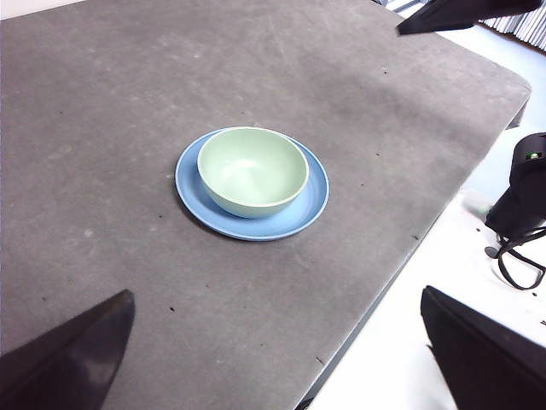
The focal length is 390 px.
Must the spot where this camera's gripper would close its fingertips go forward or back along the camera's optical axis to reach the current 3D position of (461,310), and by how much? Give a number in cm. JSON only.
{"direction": "back", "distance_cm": 2.1}

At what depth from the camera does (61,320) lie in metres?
0.376

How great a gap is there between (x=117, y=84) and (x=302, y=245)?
40.3cm

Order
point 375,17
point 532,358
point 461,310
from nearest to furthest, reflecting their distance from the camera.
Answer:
point 532,358, point 461,310, point 375,17

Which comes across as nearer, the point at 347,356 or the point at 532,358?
the point at 532,358

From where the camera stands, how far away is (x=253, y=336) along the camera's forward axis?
0.396m

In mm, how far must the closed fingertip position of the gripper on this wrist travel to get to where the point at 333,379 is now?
302

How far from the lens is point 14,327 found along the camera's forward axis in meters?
0.365

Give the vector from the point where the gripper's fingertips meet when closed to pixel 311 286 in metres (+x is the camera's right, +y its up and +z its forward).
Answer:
(0.036, -0.064, 0.321)

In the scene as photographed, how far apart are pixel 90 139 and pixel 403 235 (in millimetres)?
446

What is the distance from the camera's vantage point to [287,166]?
518 mm

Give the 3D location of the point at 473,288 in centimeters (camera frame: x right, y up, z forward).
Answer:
(23.8, -10.2, 47.8)

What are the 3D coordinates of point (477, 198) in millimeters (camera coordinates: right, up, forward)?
(296, 10, 582)

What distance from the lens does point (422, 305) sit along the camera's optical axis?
0.397ft

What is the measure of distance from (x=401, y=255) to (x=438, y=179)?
0.574ft

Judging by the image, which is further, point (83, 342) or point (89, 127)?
point (89, 127)

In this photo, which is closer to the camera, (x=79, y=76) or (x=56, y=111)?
(x=56, y=111)

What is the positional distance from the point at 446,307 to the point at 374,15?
1012mm

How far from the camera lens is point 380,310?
441 millimetres

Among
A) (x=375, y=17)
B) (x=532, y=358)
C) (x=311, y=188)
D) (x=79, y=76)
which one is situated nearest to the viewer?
(x=532, y=358)

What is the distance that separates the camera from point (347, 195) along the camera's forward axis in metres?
0.550

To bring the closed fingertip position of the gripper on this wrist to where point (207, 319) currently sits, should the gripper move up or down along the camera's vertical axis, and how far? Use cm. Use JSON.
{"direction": "down", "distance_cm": 8.7}

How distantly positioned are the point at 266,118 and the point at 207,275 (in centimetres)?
30.5

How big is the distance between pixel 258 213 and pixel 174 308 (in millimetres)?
142

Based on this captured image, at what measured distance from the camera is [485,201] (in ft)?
1.907

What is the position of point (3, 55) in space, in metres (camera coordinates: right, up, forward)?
(-0.447, 0.242, 0.626)

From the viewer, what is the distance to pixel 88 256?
1.387 feet
